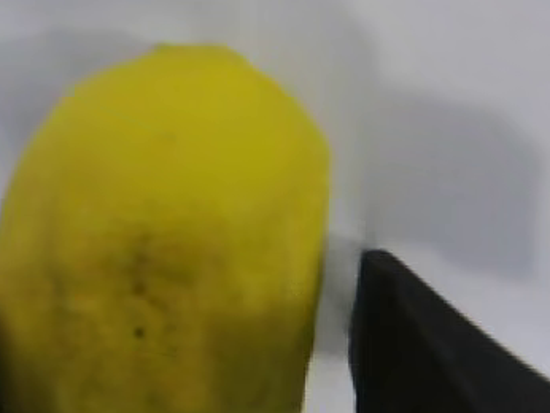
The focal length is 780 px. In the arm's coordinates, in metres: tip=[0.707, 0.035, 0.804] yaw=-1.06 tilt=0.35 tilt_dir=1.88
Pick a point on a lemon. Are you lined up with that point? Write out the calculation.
Lemon: at (162, 283)
Spot straight below the gripper: (172, 307)
Offset right in the image ≈ 0.008 m
Offset up in the image ≈ 0.021 m
Image right, in the arm's axes = (cos(yaw), sin(yaw)) = (cos(-1.06), sin(-1.06)) = (0.489, -0.872)
Image up, in the arm's axes = (-sin(yaw), cos(yaw)) = (0.872, 0.489)
Move = offset right × image right + offset up × image up = 0.008 × (0.489, -0.872) + 0.021 × (0.872, 0.489) = (0.022, 0.003) m
Goal = tip + move = (0.707, 0.035) + (0.022, 0.003) = (0.729, 0.038) m
Length of the move = √(0.022² + 0.003²) = 0.022 m
Lined up (within 0.02 m)? 0.022 ≥ 0.02, so no
